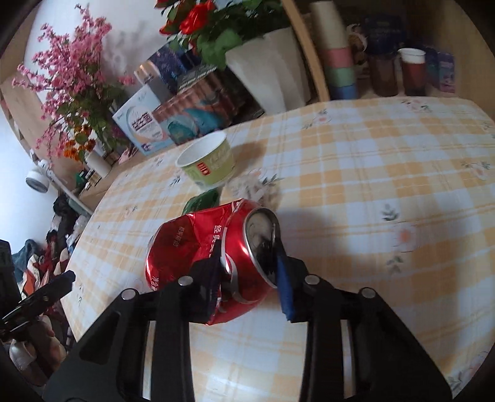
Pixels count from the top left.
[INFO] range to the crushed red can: 14.2 centimetres
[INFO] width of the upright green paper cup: 7.1 centimetres
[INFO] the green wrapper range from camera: 24.6 centimetres
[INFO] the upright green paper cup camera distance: 24.3 centimetres
